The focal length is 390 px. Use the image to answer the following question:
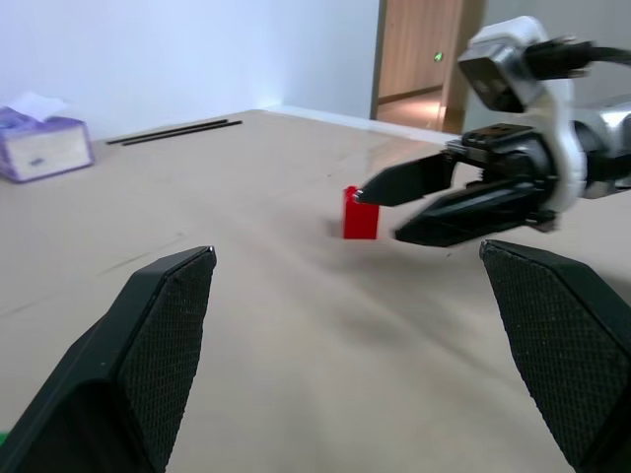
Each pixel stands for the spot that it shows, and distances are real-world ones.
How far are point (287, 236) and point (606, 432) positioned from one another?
30.9 centimetres

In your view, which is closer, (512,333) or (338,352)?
(512,333)

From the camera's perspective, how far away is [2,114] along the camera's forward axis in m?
0.500

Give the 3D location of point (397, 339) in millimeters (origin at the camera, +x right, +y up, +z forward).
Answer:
(50, -62, 238)

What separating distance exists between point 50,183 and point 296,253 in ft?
1.218

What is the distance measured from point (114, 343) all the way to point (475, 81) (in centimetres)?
23.2

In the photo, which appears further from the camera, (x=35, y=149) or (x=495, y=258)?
(x=35, y=149)

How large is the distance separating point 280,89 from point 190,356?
0.894 meters

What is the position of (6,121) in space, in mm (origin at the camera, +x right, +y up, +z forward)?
(-400, 151, 495)

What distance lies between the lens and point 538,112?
0.217 meters

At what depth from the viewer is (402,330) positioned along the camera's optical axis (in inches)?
9.66

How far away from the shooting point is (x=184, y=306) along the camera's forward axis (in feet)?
0.264

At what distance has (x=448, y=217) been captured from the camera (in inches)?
8.20

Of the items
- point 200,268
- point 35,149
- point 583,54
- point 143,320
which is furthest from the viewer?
point 35,149

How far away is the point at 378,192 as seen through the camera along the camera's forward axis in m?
0.278

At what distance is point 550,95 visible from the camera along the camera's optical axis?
20.6 centimetres

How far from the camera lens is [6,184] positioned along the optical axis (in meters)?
0.487

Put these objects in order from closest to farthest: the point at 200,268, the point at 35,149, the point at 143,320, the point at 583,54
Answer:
the point at 143,320 < the point at 200,268 < the point at 583,54 < the point at 35,149

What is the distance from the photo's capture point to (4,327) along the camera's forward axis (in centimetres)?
24.6

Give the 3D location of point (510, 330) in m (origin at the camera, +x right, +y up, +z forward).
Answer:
(0.045, -0.021, 0.089)

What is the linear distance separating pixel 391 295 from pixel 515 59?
163 mm

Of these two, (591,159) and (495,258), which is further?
(591,159)

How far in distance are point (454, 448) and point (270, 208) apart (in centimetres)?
29.7
